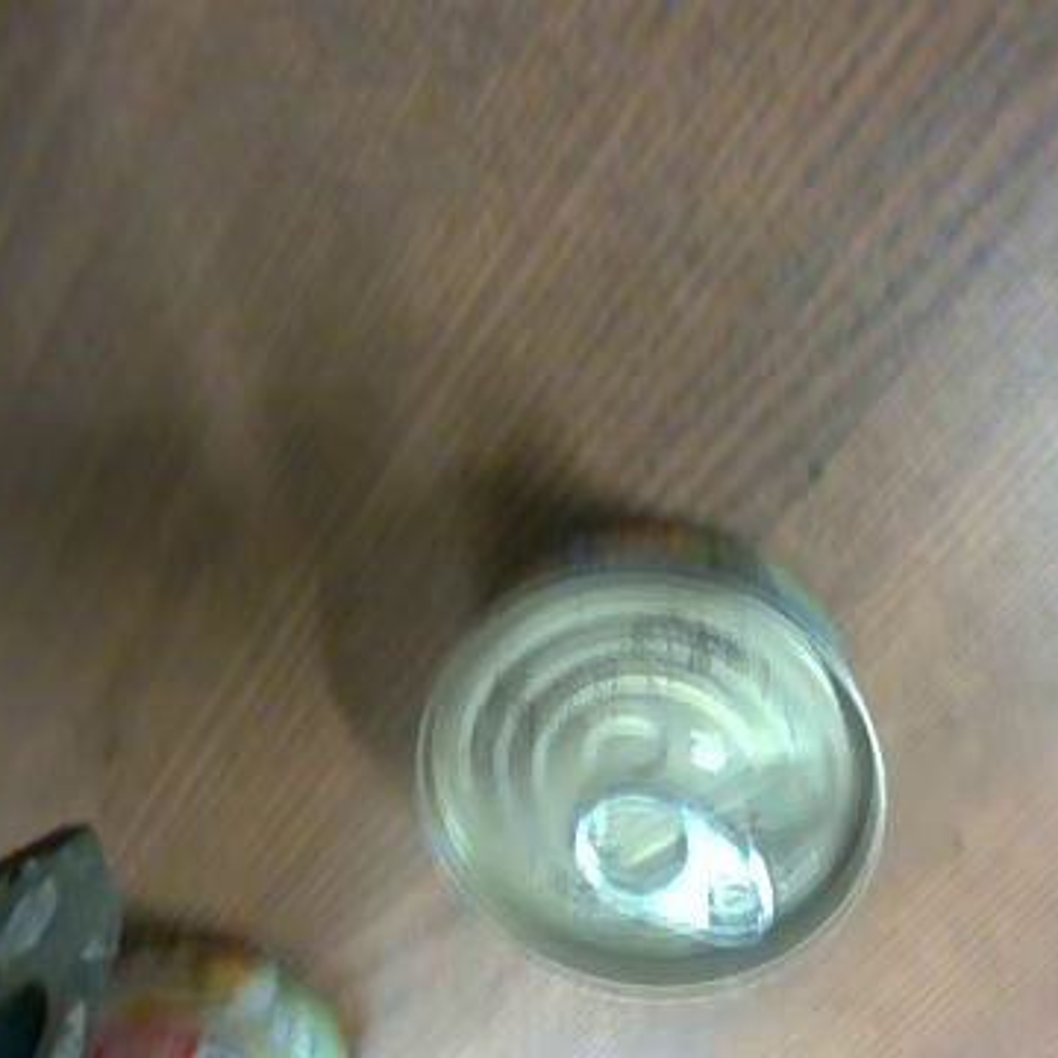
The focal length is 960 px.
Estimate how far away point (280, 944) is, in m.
0.211
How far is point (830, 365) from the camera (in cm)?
16.4
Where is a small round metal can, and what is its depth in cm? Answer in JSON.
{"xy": [650, 753], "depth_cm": 15.3}
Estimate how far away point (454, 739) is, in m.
0.156
